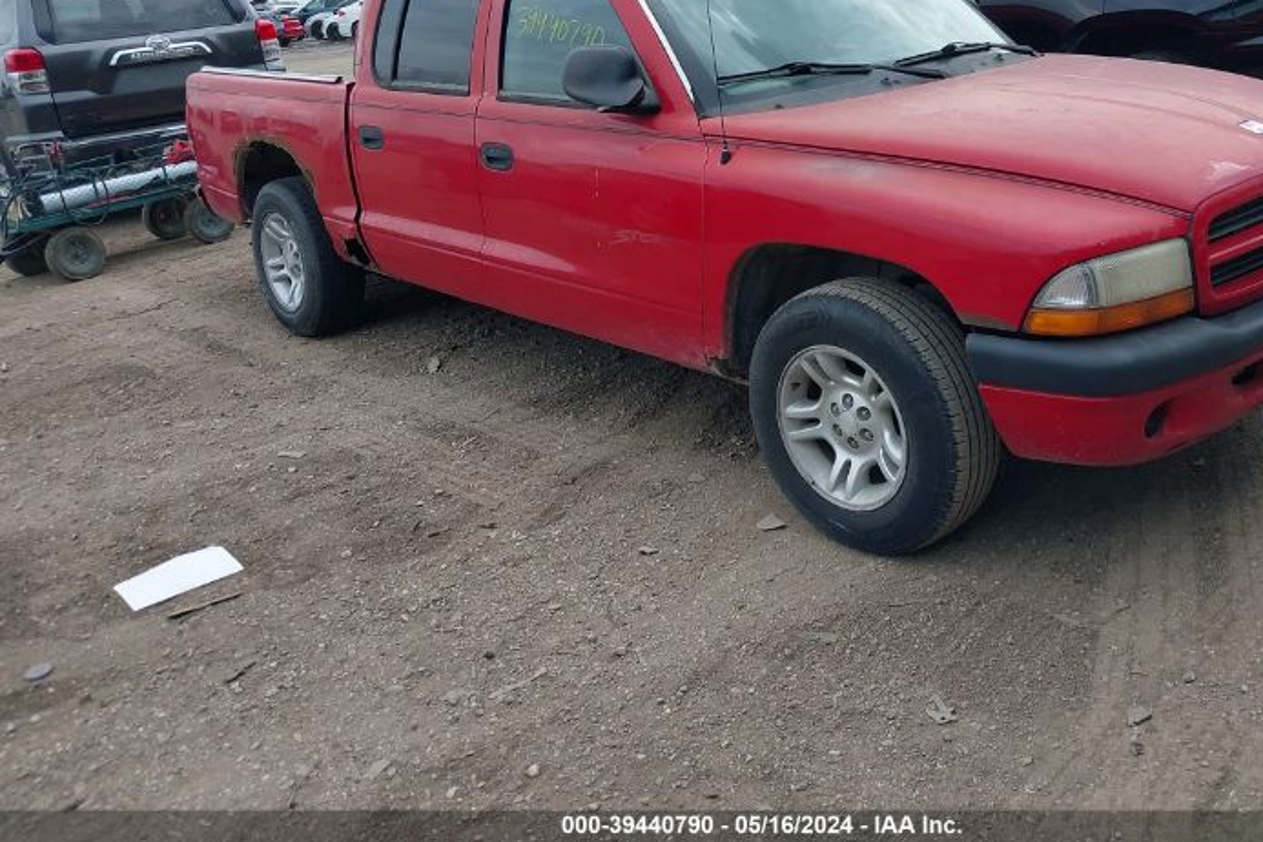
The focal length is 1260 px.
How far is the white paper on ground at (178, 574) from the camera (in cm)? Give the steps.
Edges: (120, 598), (233, 556)
Actual size: about 36.7 cm
Size in pixels = sqrt((233 - 120)^2 + (598 - 556)^2) = 121 px
Depth = focal length * actual size / size in pixels = 1260 * 36.7 / 121 = 382.2 cm
